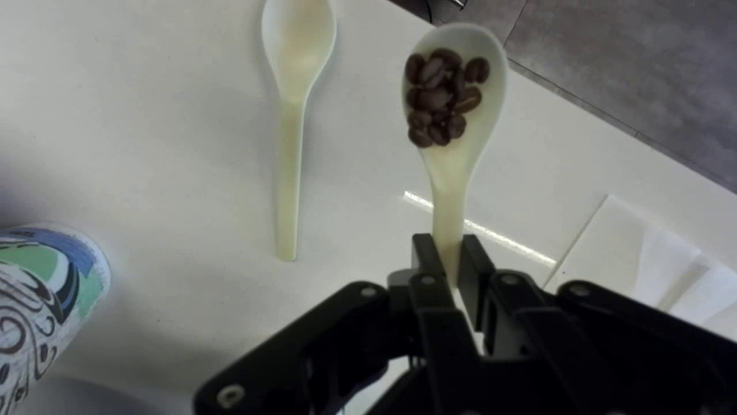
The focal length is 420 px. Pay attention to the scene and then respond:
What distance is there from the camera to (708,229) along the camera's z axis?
271 mm

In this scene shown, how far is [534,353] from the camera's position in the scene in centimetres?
9.4

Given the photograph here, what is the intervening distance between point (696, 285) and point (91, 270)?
36.7 centimetres

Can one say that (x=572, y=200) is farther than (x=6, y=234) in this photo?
Yes

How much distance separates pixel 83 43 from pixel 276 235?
0.136 metres

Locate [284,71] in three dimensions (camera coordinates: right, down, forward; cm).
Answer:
(-4.4, -7.1, 21.6)

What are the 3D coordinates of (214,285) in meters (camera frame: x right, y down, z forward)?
(-0.093, 0.044, 0.251)

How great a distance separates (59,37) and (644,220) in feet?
1.123

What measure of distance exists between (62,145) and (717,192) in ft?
1.254

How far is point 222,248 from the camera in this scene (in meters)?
0.246

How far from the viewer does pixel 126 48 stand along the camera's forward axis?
0.698 ft

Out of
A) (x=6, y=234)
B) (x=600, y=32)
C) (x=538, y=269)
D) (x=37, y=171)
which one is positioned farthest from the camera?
(x=600, y=32)

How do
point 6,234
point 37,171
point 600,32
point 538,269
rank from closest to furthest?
point 6,234
point 37,171
point 538,269
point 600,32

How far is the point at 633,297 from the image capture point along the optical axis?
0.278 m

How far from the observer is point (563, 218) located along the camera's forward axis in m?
0.260

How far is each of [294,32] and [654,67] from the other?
124.2 cm

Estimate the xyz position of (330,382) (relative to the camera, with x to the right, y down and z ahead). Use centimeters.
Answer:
(-1.0, 4.2, 10.3)

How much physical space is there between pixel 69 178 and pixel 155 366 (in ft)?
0.403

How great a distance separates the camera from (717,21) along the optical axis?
1.105m

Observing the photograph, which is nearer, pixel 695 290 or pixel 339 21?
pixel 339 21

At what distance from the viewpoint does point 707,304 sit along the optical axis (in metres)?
0.285

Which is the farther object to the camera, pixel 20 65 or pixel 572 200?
pixel 572 200

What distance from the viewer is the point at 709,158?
1209 mm
